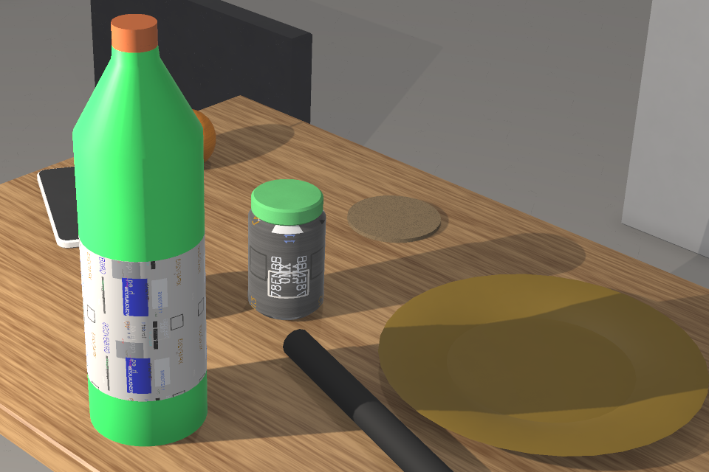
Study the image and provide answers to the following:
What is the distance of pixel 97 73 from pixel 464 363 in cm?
233.7

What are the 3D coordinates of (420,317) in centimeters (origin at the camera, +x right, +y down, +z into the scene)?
(5.5, 6.8, 121.0)

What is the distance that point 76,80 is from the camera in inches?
145.62

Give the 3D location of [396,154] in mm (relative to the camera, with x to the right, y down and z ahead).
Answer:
(97, -190, 3381)

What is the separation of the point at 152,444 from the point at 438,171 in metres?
2.293

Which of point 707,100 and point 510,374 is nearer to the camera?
point 510,374

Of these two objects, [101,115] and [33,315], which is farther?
[33,315]

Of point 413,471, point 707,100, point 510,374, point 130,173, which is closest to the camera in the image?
point 130,173

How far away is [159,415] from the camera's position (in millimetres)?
1051

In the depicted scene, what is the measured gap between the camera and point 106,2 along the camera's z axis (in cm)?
323.7

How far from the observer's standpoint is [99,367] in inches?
41.04

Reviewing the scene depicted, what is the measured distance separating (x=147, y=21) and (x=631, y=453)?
47.1 centimetres

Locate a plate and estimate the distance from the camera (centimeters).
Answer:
(543, 365), 116.8 centimeters

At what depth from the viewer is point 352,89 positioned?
3.713 meters

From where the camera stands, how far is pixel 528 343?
119.6 cm

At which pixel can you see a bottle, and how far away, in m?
(142, 245), 0.982 m

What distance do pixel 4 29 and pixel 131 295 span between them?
3166mm

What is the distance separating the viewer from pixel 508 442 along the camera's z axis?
3.477ft

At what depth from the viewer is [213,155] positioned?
4.916 feet
